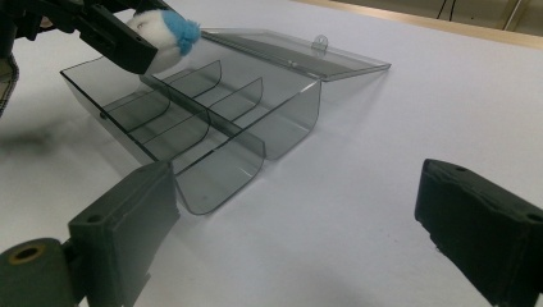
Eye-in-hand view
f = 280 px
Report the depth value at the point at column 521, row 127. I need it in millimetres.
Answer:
about 209 mm
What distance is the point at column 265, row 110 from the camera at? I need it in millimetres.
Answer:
about 244 mm
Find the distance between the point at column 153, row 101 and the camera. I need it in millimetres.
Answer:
about 264 mm
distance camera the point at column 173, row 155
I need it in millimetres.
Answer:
about 209 mm
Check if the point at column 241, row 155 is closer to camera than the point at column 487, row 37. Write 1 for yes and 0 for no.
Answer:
1
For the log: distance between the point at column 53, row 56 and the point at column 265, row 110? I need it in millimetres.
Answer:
about 325 mm
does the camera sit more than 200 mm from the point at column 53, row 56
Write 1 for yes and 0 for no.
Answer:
1
